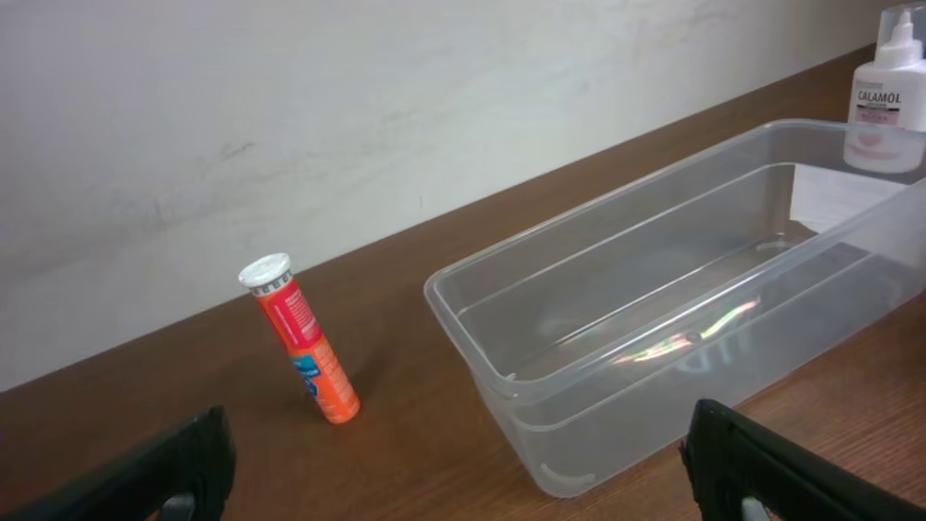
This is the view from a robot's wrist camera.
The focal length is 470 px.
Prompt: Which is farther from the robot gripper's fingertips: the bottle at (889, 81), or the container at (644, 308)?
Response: the bottle

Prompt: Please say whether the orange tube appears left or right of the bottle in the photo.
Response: left

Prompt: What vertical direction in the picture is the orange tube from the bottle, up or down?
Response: down

